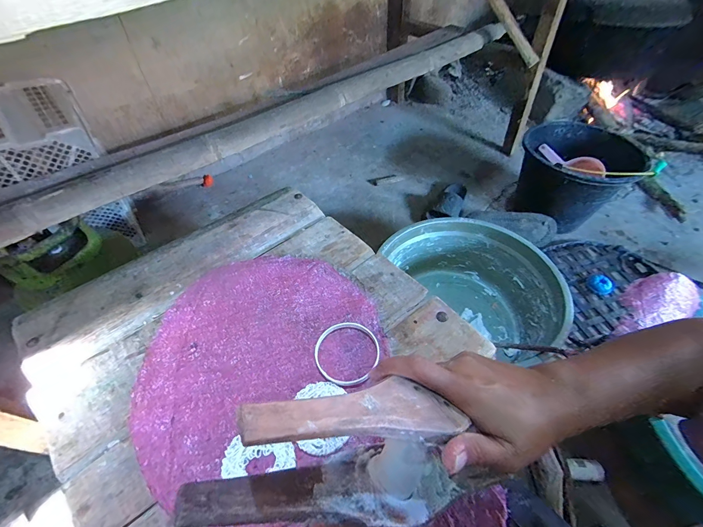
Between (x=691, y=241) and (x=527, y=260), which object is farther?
(x=691, y=241)

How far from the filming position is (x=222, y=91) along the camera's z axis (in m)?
1.127

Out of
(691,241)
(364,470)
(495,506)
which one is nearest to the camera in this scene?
(364,470)

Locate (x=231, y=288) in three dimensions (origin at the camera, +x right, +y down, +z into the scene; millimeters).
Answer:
(-194, 40, 517)

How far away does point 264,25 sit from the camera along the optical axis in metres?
1.088

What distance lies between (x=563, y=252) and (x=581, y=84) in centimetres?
94.5

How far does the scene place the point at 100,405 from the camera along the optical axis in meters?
0.409

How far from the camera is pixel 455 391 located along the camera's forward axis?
0.228 m

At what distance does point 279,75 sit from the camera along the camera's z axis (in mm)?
1217

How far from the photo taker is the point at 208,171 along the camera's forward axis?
1.252m

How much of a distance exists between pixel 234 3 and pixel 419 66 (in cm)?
61.4

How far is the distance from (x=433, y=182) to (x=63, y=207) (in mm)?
1061

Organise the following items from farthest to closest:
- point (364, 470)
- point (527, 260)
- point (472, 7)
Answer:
point (472, 7), point (527, 260), point (364, 470)

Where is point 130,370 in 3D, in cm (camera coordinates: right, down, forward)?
(-30.4, 14.8, 43.9)

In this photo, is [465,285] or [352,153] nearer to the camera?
[465,285]

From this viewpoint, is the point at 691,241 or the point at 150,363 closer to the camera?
the point at 150,363

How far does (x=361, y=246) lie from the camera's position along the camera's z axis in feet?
1.912

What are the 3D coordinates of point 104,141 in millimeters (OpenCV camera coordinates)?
(-738, -365, 952)

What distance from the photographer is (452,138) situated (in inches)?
57.29

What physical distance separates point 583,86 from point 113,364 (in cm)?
191.0

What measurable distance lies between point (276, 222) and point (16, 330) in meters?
0.423

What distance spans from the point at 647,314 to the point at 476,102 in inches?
57.36

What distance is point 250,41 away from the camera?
1092 mm
